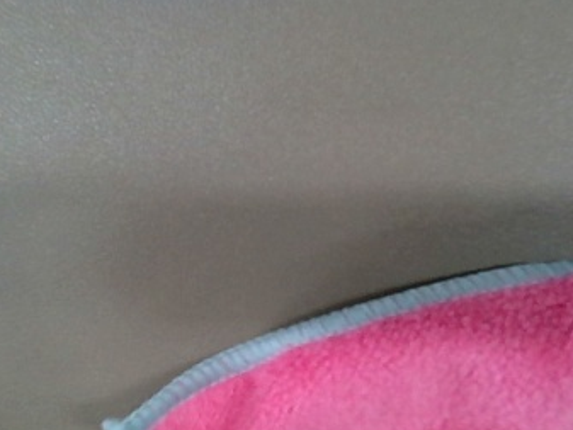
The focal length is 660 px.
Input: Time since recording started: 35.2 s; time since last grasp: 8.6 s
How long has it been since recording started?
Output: 35.2 s
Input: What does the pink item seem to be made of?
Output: It seems to be made of soft, fluffy fabric with a stitched edge.
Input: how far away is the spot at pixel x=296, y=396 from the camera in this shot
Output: 14.1 centimetres.
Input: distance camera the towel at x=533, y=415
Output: 14.1 centimetres.
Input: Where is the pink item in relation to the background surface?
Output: On top of it
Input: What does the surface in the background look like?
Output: It is a plain grey-brown surface with a slight sheen.
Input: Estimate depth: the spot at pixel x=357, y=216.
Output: 15.0 centimetres.
